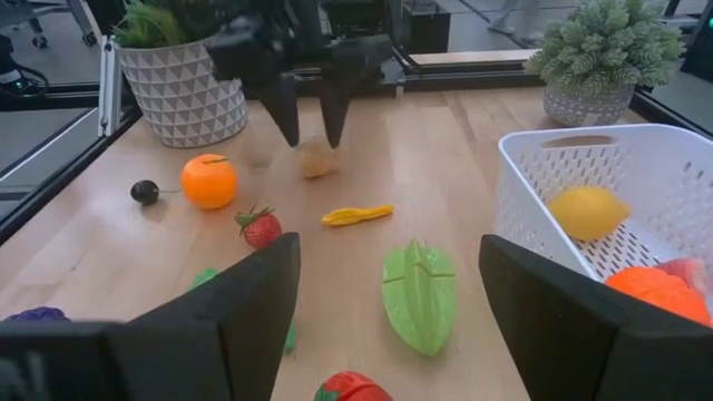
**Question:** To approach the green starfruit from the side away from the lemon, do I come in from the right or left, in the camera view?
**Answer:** Left

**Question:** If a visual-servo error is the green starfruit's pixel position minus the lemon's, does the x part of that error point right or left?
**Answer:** Left

